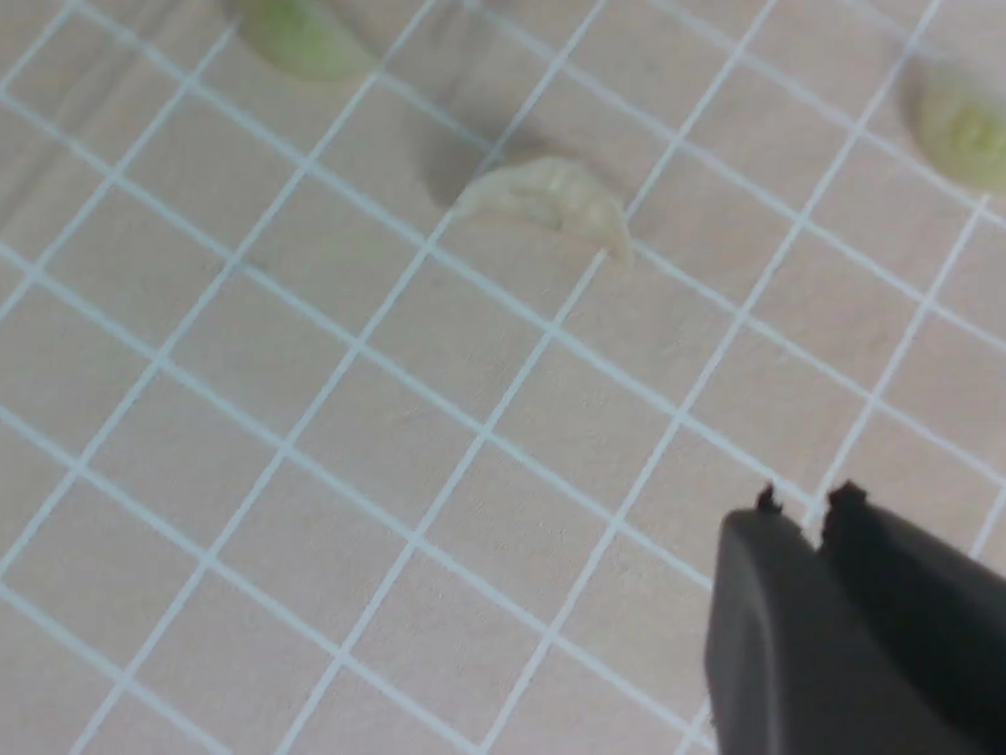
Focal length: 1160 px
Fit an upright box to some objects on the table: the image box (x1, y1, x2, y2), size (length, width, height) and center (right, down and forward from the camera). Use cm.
- white curved food piece: [452, 156, 632, 265], [5.7, 1.7, 3.1], [1.4, -5.5, 37.3] cm

